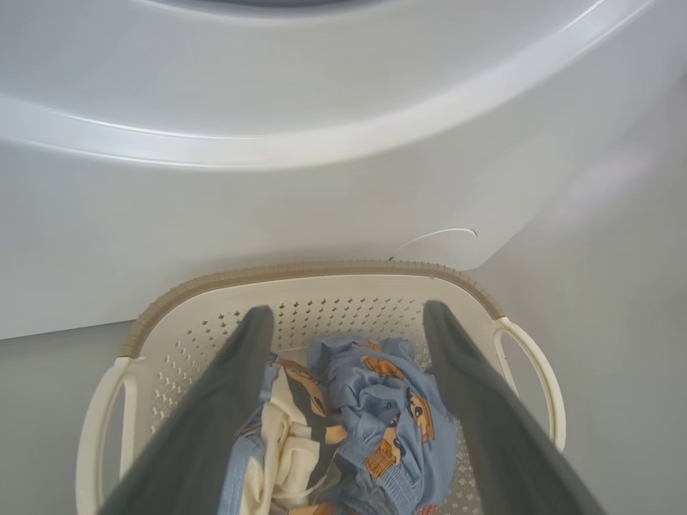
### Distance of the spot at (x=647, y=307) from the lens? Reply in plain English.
Somewhere near 508 mm.

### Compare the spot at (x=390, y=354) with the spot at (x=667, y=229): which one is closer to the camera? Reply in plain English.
The spot at (x=390, y=354), I think.

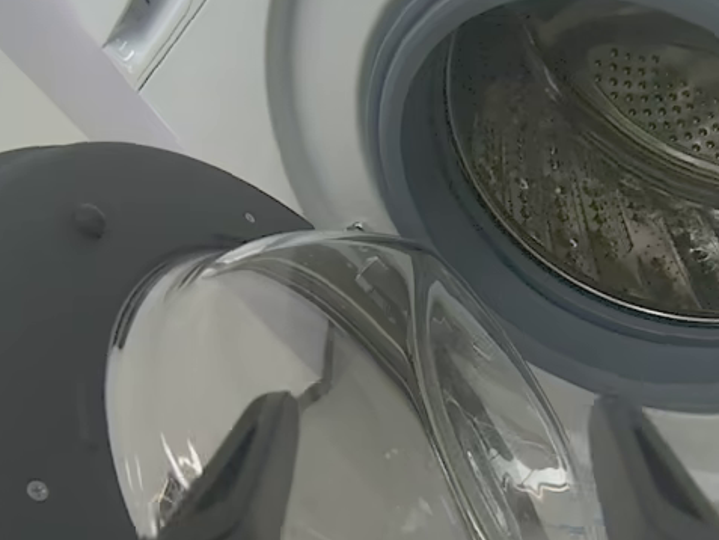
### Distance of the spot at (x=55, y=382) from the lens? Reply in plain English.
Somewhere near 259 mm.

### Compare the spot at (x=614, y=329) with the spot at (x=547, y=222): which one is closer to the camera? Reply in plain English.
The spot at (x=614, y=329), I think.

